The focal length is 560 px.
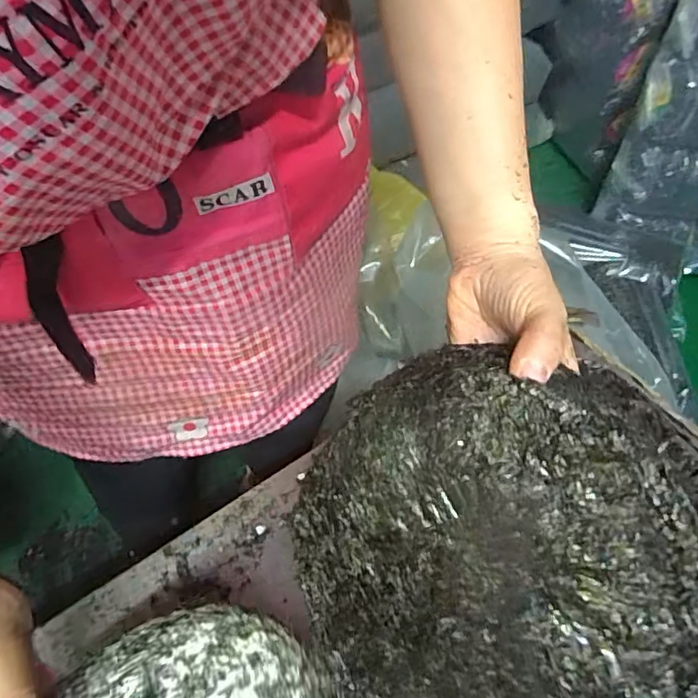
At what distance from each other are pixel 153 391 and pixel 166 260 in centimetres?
16.7

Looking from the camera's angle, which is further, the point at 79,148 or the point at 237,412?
the point at 237,412

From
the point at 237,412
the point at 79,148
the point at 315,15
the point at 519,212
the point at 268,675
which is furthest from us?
the point at 237,412

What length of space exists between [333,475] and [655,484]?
157 mm

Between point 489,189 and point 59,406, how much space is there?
42.7cm

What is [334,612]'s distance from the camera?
31.9 cm

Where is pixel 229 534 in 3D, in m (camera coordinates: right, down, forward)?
(-0.107, 0.165, 0.519)

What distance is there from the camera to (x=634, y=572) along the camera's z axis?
0.245 metres

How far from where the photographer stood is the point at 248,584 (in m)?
0.493

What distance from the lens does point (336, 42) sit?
0.354 metres

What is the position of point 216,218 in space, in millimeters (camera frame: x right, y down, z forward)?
(-91, -91, 381)

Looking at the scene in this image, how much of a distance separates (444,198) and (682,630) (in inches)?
10.15

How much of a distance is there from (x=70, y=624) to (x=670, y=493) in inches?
17.99

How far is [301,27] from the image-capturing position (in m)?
0.301

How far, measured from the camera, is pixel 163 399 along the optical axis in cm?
52.9

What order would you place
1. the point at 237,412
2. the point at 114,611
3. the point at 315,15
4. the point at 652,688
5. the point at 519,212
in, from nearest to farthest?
the point at 652,688 < the point at 315,15 < the point at 519,212 < the point at 114,611 < the point at 237,412

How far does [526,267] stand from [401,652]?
8.60 inches

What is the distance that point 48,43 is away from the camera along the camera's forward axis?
0.170 m

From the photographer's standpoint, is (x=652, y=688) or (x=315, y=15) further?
(x=315, y=15)

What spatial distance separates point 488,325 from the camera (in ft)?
1.142

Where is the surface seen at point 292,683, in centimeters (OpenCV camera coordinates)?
(-3.6, 21.2, 37.3)

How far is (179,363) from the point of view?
0.491 meters

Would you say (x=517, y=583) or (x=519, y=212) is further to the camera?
(x=519, y=212)
